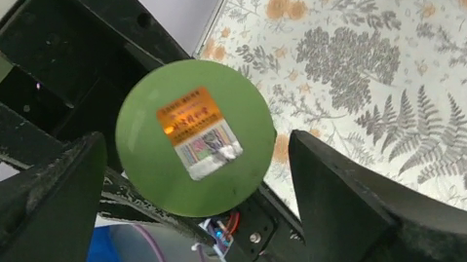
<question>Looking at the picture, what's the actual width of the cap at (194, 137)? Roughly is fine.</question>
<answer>Roughly 0.05m.</answer>
